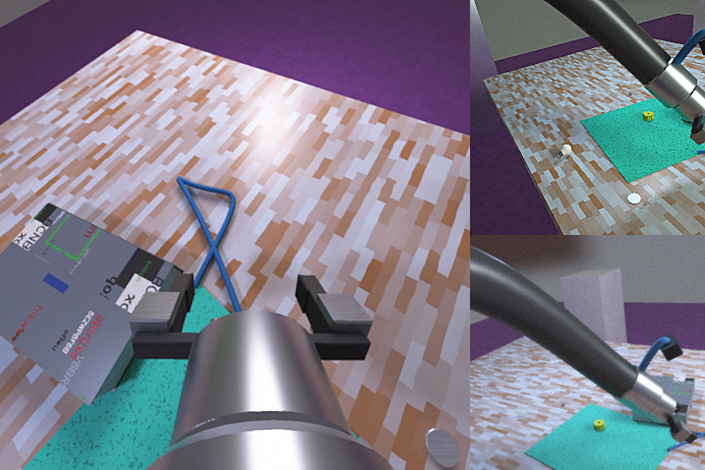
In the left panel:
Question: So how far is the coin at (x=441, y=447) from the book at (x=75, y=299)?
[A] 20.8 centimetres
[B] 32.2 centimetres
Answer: B

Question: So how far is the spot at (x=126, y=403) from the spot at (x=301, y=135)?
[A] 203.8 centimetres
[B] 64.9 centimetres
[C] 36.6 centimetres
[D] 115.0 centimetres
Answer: C

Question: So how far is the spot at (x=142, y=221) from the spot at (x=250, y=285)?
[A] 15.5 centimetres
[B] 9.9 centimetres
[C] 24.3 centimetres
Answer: A

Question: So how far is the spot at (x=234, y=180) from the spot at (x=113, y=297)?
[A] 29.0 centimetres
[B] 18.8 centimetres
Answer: B

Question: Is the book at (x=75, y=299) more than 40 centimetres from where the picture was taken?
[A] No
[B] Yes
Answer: A

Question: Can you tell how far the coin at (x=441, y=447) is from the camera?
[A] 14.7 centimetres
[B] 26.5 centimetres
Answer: A

